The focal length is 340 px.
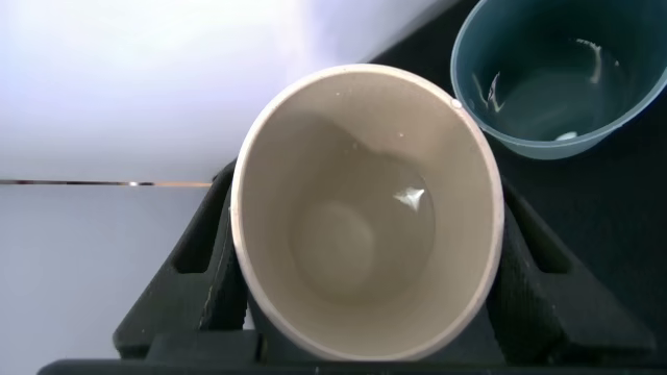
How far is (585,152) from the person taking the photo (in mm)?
200

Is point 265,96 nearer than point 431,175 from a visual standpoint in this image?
No

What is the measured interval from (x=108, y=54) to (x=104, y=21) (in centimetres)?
2.3

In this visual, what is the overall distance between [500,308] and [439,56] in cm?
21.6

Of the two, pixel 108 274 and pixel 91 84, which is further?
pixel 108 274

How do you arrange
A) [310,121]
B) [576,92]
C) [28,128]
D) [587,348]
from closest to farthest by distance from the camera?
[587,348] < [310,121] < [576,92] < [28,128]

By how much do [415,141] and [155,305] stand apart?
84 mm

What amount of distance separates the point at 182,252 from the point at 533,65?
0.724ft

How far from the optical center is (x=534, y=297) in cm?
7.3

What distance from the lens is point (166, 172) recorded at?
34.1 centimetres

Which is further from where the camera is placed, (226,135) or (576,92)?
(226,135)

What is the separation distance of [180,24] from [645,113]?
27.5cm

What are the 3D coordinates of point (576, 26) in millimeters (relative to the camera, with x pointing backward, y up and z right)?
(-182, 87, 136)

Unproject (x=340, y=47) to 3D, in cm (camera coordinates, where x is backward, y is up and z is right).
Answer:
(-27.2, 11.2, 1.1)

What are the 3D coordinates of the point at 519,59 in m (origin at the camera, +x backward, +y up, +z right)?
(-0.202, 0.076, 0.116)

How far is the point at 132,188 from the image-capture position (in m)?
0.33

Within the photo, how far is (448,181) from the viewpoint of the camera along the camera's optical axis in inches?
4.12

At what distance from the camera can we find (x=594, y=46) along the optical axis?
0.19 meters

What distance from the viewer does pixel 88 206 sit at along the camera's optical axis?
11.58 inches

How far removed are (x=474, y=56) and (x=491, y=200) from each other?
110 millimetres

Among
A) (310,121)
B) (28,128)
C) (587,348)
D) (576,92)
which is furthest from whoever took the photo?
(28,128)

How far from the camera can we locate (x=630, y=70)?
17.7 centimetres

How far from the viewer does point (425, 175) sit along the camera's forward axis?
0.12 metres
